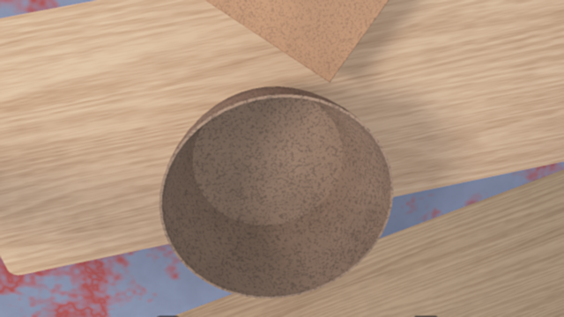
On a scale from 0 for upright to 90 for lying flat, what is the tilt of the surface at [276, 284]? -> 8 degrees
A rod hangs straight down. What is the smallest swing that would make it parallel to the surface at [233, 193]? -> 90 degrees
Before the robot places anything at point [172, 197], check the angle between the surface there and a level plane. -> 78 degrees
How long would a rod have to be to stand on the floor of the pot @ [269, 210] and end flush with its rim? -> 79mm
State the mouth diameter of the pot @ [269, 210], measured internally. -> 174mm
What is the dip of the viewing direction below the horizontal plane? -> 63 degrees
